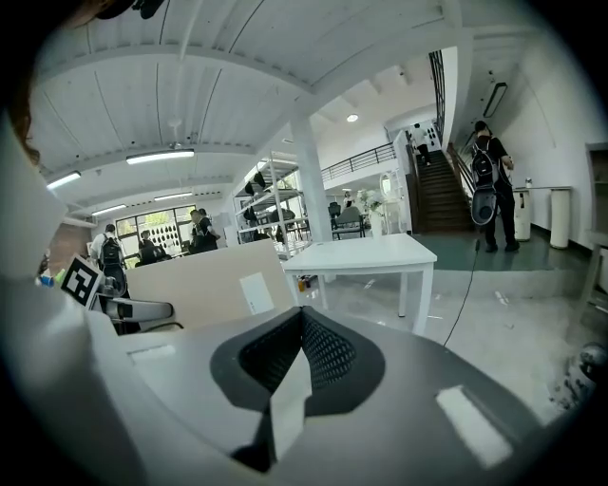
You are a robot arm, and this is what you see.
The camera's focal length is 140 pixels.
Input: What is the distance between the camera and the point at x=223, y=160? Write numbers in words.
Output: Three hundred eight centimetres
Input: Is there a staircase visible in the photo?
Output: Yes, there is a staircase in the background.
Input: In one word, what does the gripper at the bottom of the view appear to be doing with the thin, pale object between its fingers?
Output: Holding
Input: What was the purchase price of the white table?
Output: The photo cannot show that.
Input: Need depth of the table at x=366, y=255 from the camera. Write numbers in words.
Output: Seventy-one centimetres
